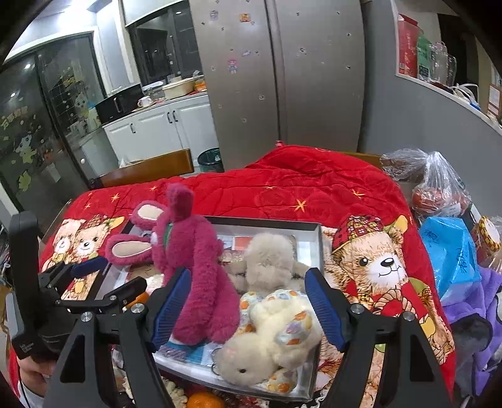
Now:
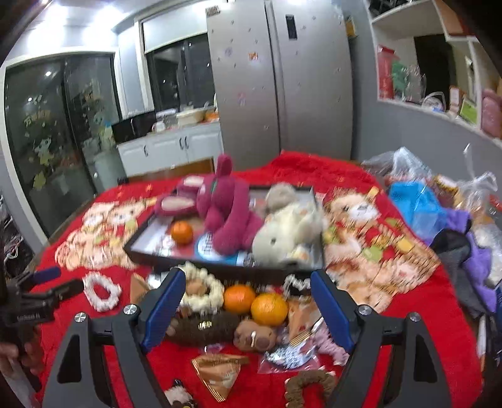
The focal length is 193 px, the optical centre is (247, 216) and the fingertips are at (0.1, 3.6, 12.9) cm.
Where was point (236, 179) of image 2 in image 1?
[198, 226]
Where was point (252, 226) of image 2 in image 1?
[222, 308]
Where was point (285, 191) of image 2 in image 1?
[275, 255]
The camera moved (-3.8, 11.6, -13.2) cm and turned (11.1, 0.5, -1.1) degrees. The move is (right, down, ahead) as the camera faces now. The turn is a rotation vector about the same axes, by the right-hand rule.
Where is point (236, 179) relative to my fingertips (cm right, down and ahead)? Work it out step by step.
Match in image 1: (198, 226)
Lens distortion: small
Without the rotation = (198, 226) rotated by (-11.1, -0.5, 1.1) degrees = (194, 263)
Disparity in y = 263 - 179 = 84 px
Pixels from centre = 263 - 216 = 47 px
Depth = (focal length * move down - pixels from centre * move ahead) / disparity = (193 * 11.6 - 47 * (-13.2)) / 84 = (2238.8 - (-620.4)) / 84 = 2859.2 / 84 = 34.0 cm
Right of the camera = (x - centre x) * depth / focal length = (236 - 247) * 34.0 / 193 = -1.9 cm
Down from the camera = (y - centre y) * depth / focal length = (179 - 216) * 34.0 / 193 = -6.5 cm
From the fingertips = (right, down, depth) - fingertips = (-1.9, -6.5, 34.0) - (0.1, 3.6, 12.9) = (-2.0, -10.1, 21.1) cm
Between the fingers? no
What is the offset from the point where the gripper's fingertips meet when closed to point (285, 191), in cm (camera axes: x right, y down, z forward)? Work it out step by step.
Match in image 1: (275, 255)
Lens distortion: small
Without the rotation = (275, 255) rotated by (-11.1, -0.5, 1.1) degrees = (274, 297)
Disparity in y = 297 - 191 = 106 px
Pixels from centre = 297 - 216 = 81 px
Depth = (focal length * move down - pixels from centre * move ahead) / disparity = (193 * 11.6 - 81 * (-13.2)) / 106 = (2238.8 - (-1069.2)) / 106 = 3308 / 106 = 31.2 cm
Right of the camera: about 6.4 cm
Down from the camera: about -4.1 cm
From the fingertips = (right, down, depth) - fingertips = (6.4, -4.1, 31.2) - (0.1, 3.6, 12.9) = (6.3, -7.7, 18.3) cm
Between the fingers? no
